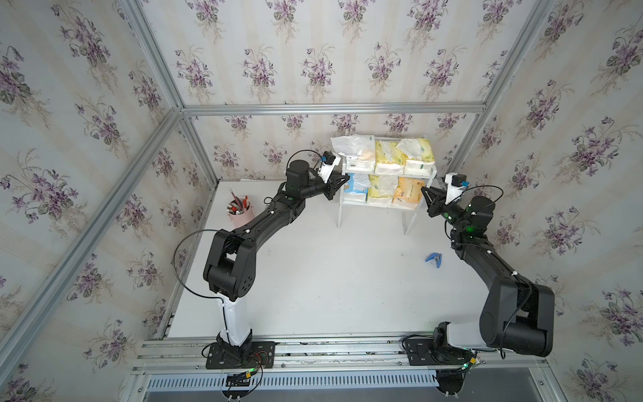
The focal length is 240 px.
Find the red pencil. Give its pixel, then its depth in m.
(236, 198), 0.994 m
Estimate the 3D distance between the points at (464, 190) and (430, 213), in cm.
11.5
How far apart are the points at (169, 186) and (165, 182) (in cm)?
2.2
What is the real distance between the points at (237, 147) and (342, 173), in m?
0.562
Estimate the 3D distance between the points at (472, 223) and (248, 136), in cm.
90.7
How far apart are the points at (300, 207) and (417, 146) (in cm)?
44.0
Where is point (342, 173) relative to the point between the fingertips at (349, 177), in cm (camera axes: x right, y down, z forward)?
-2.5, -0.9, -2.0
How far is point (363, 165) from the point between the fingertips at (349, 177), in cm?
7.5
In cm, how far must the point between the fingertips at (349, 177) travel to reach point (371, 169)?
8.3
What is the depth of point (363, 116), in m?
1.027
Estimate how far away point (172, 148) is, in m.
0.899
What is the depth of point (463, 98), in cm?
96.1
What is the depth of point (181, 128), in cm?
98.8
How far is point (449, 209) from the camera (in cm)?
73.3
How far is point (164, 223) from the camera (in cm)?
89.0
